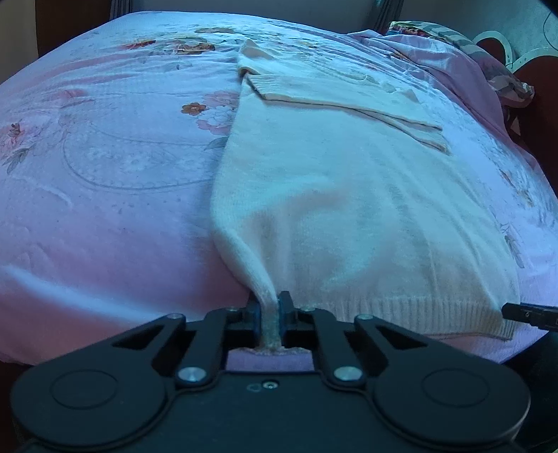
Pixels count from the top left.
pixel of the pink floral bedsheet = 100,180
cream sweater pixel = 331,215
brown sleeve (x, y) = Brown sleeve not visible.
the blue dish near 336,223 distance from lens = Blue dish not found.
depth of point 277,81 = 35.6 centimetres.
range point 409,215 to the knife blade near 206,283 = No knife blade in this image.
